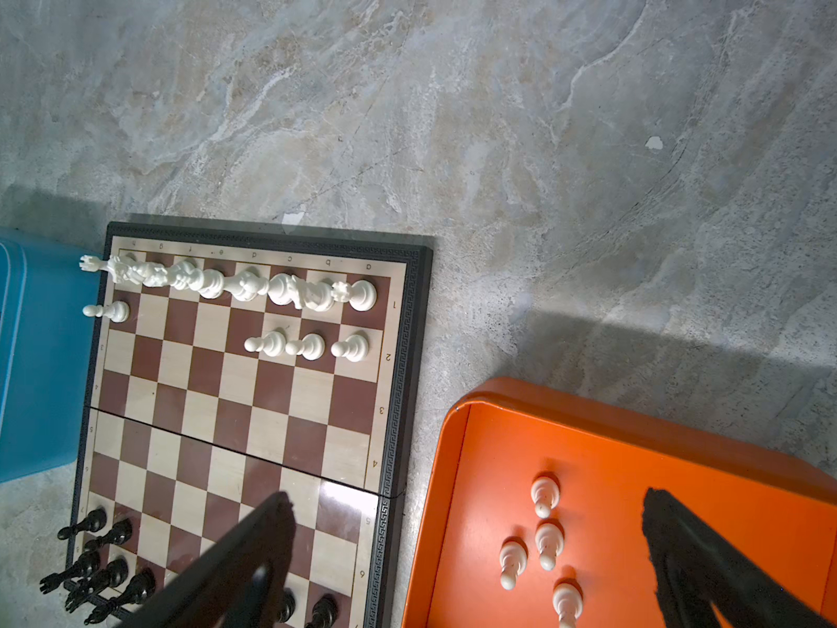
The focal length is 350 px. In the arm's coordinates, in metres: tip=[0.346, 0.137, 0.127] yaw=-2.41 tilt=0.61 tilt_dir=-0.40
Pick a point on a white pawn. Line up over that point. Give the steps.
White pawn: at (512, 550)
Spot straight below the gripper: (518, 417)
Error right in the picture ≈ -0.003 m
Error up in the picture ≈ -0.068 m
Picture right, in the arm's axes = (cos(yaw), sin(yaw)) = (cos(-2.41), sin(-2.41)) = (-0.744, -0.668)
Picture up, in the arm's axes = (-sin(yaw), cos(yaw)) = (0.668, -0.744)
Move = error right * picture right + error up * picture up = -0.003 * (-0.744, -0.668) + (-0.068) * (0.668, -0.744) = (-0.043, 0.053) m
Goal = tip + move = (0.346, 0.137) + (-0.043, 0.053) = (0.303, 0.190) m
Length of the move = sqrt((-0.043)^2 + 0.053^2) = 0.068 m
Lined up before the move (within 0.02 m)? 0.068 >= 0.02, so no
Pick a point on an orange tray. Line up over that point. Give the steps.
Orange tray: at (834, 546)
Spot straight below the gripper: (518, 417)
Error right in the picture ≈ 0.146 m
Error up in the picture ≈ -0.048 m
Picture right, in the arm's axes = (cos(yaw), sin(yaw)) = (cos(-2.41), sin(-2.41)) = (-0.744, -0.668)
Picture up, in the arm's axes = (-sin(yaw), cos(yaw)) = (0.668, -0.744)
Move = error right * picture right + error up * picture up = 0.146 * (-0.744, -0.668) + (-0.048) * (0.668, -0.744) = (-0.141, -0.062) m
Goal = tip + move = (0.346, 0.137) + (-0.141, -0.062) = (0.205, 0.075) m
Length of the move = sqrt((-0.141)^2 + (-0.062)^2) = 0.154 m
Lined up before the move (within 0.02 m)? 0.154 >= 0.02, so no
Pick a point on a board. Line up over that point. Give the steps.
Board: at (213, 426)
Spot straight below the gripper: (518, 417)
Error right in the picture ≈ -0.218 m
Error up in the picture ≈ -0.017 m
Picture right, in the arm's axes = (cos(yaw), sin(yaw)) = (cos(-2.41), sin(-2.41)) = (-0.744, -0.668)
Picture up, in the arm's axes = (-sin(yaw), cos(yaw)) = (0.668, -0.744)
Move = error right * picture right + error up * picture up = -0.218 * (-0.744, -0.668) + (-0.017) * (0.668, -0.744) = (0.151, 0.158) m
Goal = tip + move = (0.346, 0.137) + (0.151, 0.158) = (0.497, 0.295) m
Length of the move = sqrt(0.151^2 + 0.158^2) = 0.219 m
Lined up before the move (within 0.02 m)? 0.219 >= 0.02, so no
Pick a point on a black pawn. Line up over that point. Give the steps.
Black pawn: at (94, 522)
Spot straight below the gripper: (518, 417)
Error right in the picture ≈ -0.329 m
Error up in the picture ≈ -0.090 m
Picture right, in the arm's axes = (cos(yaw), sin(yaw)) = (cos(-2.41), sin(-2.41)) = (-0.744, -0.668)
Picture up, in the arm's axes = (-sin(yaw), cos(yaw)) = (0.668, -0.744)
Move = error right * picture right + error up * picture up = -0.329 * (-0.744, -0.668) + (-0.090) * (0.668, -0.744) = (0.185, 0.287) m
Goal = tip + move = (0.346, 0.137) + (0.185, 0.287) = (0.531, 0.424) m
Length of the move = sqrt(0.185^2 + 0.287^2) = 0.341 m
Lined up before the move (within 0.02 m)? 0.341 >= 0.02, so no
